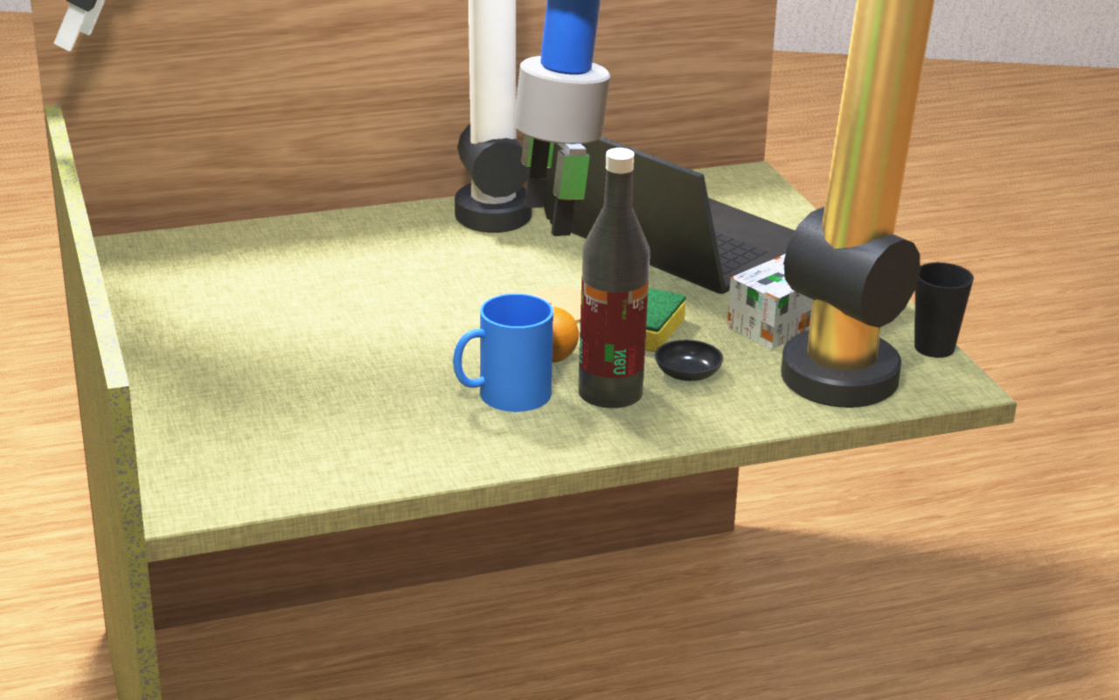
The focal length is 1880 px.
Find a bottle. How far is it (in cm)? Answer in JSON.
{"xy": [614, 295], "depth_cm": 209.5}
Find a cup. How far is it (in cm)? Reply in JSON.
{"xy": [940, 307], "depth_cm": 224.6}
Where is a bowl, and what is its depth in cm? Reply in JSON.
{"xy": [688, 360], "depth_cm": 226.0}
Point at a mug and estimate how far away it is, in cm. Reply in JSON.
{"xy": [511, 353], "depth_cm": 211.7}
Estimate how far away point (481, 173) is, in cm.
252.3
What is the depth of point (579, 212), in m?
2.523
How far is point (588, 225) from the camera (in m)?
2.528
